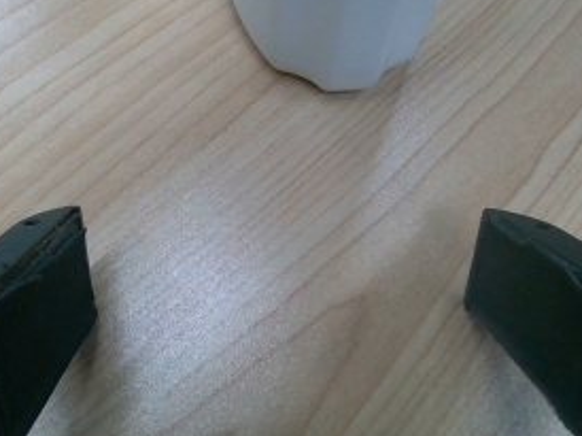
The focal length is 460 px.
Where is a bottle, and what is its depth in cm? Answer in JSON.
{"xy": [334, 32], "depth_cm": 10.9}
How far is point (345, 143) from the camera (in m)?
0.12
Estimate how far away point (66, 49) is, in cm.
13.2
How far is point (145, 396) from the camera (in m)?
0.09
